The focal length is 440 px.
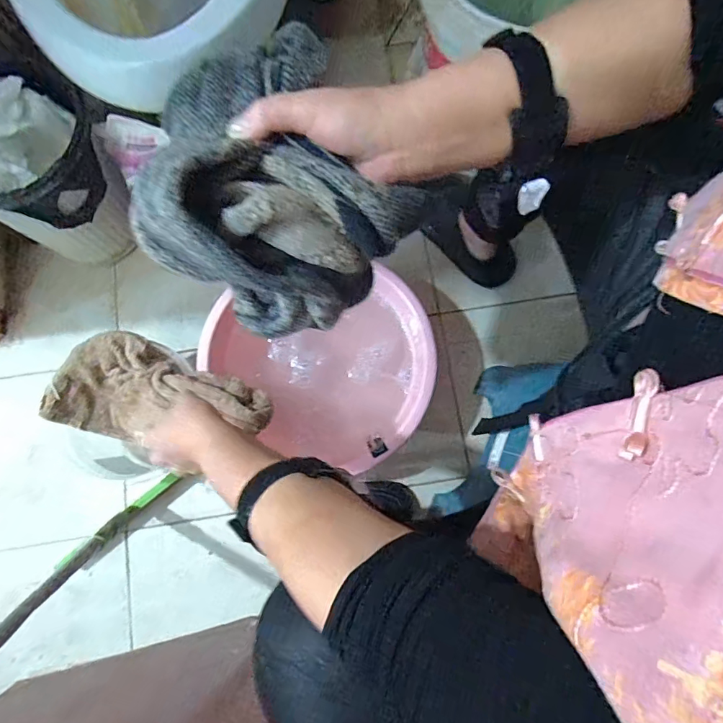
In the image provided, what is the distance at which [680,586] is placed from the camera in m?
0.15

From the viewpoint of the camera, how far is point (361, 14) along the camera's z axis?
1005mm

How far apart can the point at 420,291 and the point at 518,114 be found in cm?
56.9

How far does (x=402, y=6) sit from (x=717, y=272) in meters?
1.10

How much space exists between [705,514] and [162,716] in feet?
1.91

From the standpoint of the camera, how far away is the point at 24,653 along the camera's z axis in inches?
27.82

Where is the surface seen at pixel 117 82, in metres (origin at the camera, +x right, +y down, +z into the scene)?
(-0.280, -0.321, 0.511)

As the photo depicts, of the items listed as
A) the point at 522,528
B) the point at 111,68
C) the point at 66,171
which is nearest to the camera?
the point at 522,528

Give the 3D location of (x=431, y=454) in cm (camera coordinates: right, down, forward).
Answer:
(12.5, 16.6, 79.0)

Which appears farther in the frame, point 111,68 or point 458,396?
point 458,396

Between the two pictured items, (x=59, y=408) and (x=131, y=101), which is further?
(x=59, y=408)

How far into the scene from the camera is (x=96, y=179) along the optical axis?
2.276 feet

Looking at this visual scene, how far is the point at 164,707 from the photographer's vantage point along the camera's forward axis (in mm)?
499

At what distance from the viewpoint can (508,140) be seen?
0.29 meters

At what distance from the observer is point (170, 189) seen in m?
0.24

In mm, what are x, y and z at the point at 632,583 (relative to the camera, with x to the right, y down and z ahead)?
(100, 82, 164)

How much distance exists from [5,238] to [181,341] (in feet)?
1.06

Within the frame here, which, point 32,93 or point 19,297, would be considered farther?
point 19,297

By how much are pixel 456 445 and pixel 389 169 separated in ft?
1.92

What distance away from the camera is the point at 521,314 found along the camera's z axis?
0.83 metres

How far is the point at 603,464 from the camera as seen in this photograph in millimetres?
218

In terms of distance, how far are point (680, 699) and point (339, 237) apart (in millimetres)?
258

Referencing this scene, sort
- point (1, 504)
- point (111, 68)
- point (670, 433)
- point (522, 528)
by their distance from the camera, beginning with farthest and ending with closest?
point (1, 504), point (111, 68), point (522, 528), point (670, 433)
